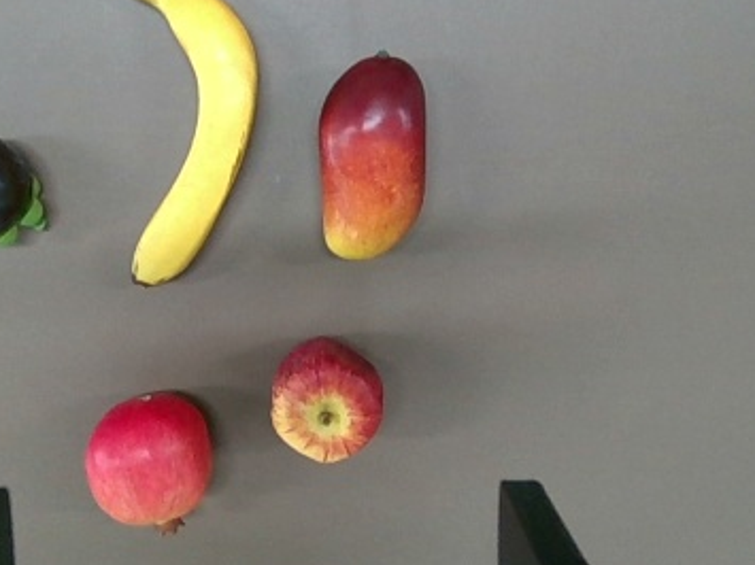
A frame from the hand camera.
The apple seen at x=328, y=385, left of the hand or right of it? right
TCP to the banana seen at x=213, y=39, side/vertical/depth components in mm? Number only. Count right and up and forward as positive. (-48, +123, +325)
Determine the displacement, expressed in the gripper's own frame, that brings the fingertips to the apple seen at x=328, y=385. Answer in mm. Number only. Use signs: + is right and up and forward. (+19, -79, +313)
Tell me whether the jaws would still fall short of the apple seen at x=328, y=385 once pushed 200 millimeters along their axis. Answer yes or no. Yes
